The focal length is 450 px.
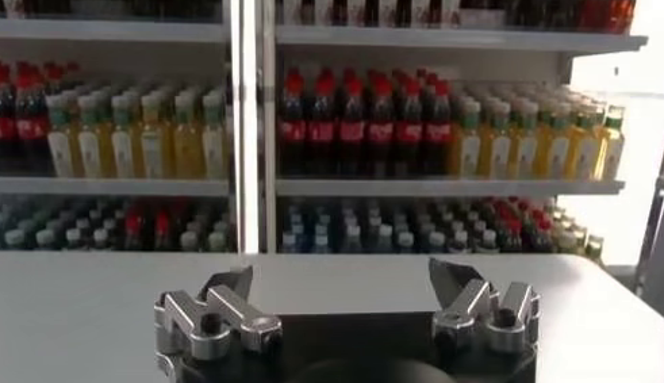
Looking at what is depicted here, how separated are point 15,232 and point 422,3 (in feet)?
3.741

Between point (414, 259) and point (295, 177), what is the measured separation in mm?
560

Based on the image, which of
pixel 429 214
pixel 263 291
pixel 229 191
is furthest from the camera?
pixel 429 214

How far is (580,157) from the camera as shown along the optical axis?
110.4cm

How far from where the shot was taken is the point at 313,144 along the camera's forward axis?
3.541 feet

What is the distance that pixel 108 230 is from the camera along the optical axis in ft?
3.760

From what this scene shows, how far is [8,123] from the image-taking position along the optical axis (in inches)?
40.67

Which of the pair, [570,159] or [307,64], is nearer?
[570,159]

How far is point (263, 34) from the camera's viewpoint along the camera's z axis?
92.7cm

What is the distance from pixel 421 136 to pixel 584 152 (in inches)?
16.11

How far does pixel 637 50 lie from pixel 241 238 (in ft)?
3.384

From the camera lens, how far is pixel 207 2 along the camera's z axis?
1012 millimetres

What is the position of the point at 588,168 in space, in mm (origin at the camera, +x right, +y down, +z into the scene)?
(645, -58, 1116)

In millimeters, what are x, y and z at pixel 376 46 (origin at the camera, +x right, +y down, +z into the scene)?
(133, -431, 1320)

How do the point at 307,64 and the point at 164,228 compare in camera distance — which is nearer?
the point at 164,228

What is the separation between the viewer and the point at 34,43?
1.289m

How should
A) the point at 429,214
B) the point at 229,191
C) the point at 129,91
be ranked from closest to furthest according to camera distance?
the point at 229,191, the point at 129,91, the point at 429,214

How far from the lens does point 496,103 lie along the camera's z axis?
1.078 meters

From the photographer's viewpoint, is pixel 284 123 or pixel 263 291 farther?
pixel 284 123

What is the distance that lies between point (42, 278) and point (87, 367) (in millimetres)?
182

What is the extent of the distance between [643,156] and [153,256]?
1.721 m

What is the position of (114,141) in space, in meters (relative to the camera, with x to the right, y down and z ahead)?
(-0.513, -0.118, 1.050)

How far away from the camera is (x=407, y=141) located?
108.0 cm
